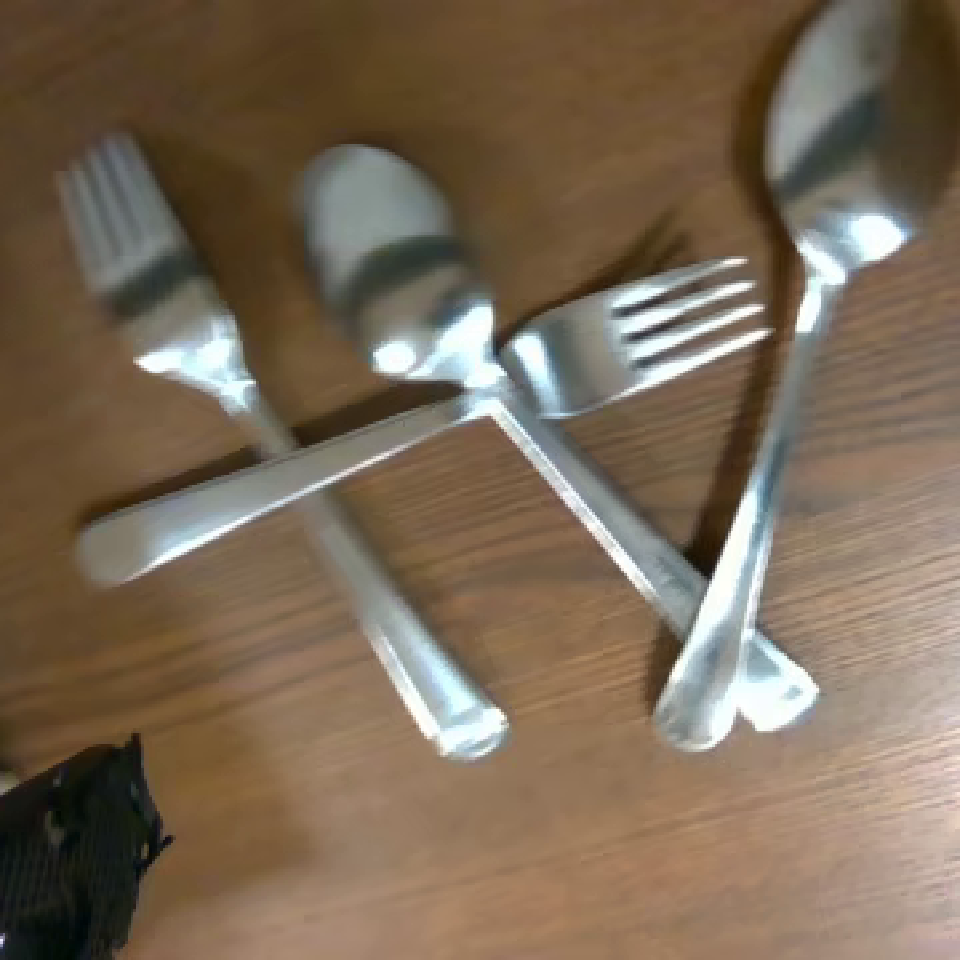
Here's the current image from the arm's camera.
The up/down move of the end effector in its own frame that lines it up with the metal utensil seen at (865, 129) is 6.2 cm up.
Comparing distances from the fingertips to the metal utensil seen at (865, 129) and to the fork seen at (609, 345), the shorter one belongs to the fork.
